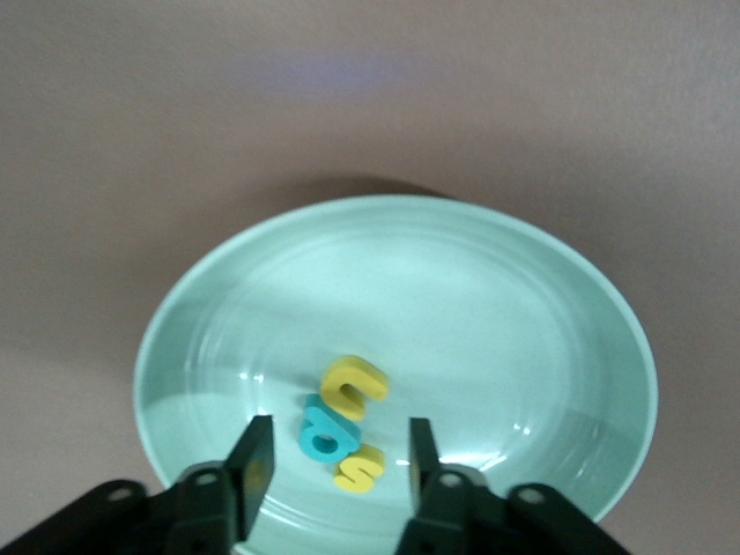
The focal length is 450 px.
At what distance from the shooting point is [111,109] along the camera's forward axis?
15.2 centimetres

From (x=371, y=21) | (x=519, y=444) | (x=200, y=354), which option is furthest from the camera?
(x=519, y=444)

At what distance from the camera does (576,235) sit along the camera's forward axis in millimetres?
164

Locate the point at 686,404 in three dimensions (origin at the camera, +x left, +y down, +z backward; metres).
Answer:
(-0.138, 0.055, -0.195)

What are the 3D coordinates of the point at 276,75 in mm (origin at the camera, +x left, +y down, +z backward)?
(31, -66, -145)

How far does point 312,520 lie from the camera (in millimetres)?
223

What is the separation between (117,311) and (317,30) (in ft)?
0.449

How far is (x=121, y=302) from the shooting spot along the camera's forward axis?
0.185 m

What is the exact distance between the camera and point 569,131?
0.149 m

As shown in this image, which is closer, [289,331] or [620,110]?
[620,110]

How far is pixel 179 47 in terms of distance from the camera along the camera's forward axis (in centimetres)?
14.3

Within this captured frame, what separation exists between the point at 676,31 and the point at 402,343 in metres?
0.137

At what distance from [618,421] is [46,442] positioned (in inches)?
10.47

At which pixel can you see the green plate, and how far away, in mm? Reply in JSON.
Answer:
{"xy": [555, 289], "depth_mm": 160}

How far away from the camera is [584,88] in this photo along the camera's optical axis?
143mm

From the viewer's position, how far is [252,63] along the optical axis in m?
0.143

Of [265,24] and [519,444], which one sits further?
[519,444]

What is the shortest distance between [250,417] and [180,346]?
0.162 feet
